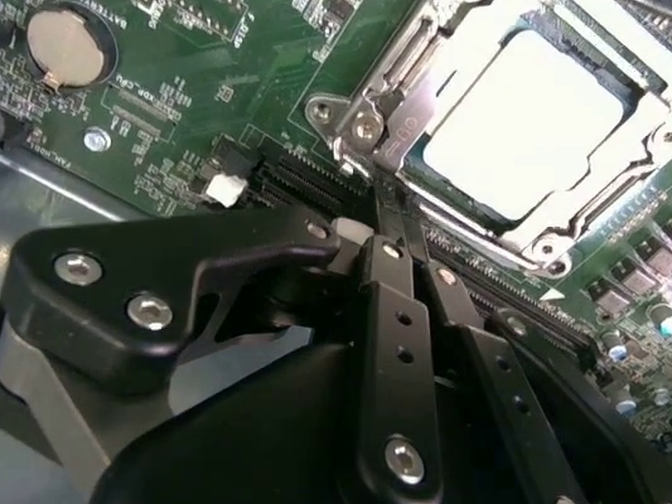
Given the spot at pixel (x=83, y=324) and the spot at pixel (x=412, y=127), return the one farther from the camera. the spot at pixel (x=412, y=127)
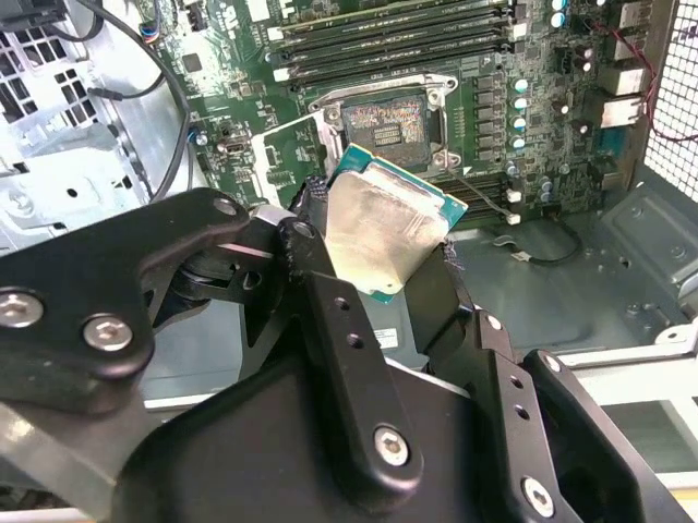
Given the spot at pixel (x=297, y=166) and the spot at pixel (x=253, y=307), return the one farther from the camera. the spot at pixel (x=297, y=166)
